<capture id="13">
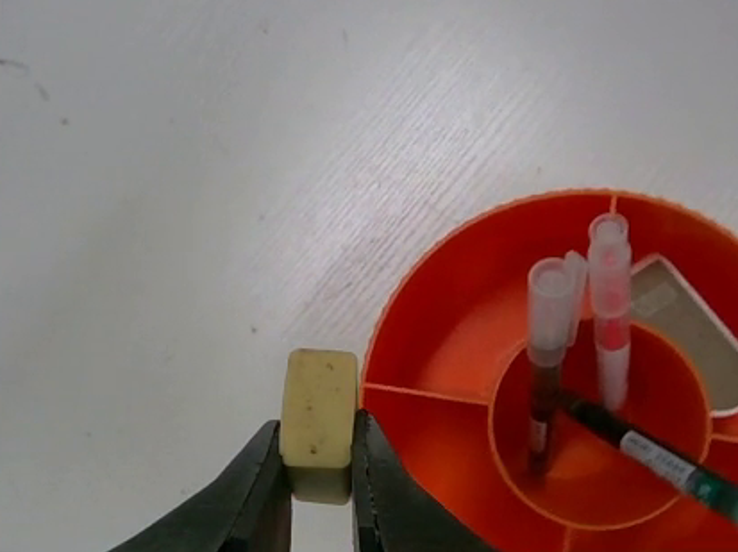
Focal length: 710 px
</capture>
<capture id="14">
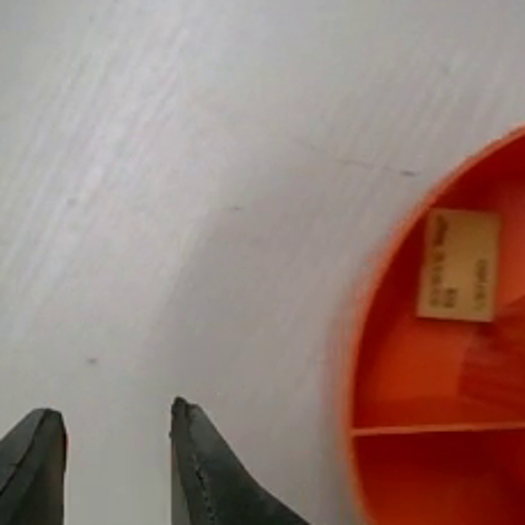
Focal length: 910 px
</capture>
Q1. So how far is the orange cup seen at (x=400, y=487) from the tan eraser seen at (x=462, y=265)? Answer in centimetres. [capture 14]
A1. 7.1

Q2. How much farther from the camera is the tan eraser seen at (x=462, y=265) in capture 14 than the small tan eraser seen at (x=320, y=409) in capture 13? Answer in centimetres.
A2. 13.5

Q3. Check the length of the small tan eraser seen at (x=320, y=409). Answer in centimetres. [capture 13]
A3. 2.9

